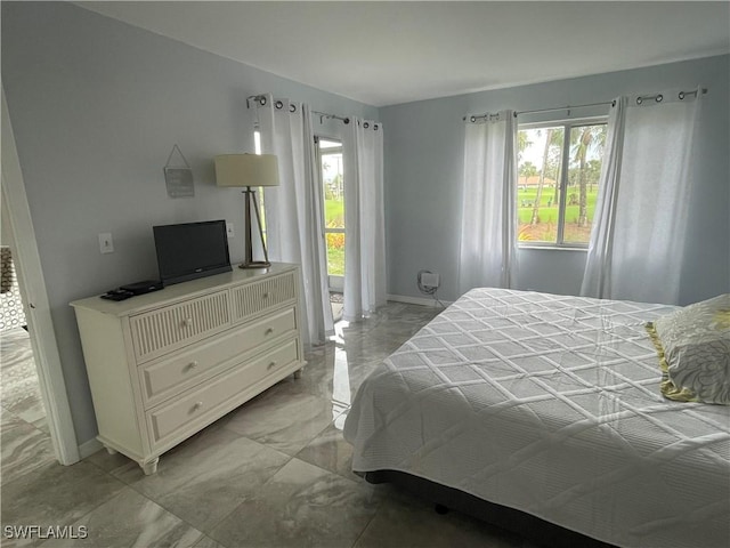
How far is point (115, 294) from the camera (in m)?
2.05
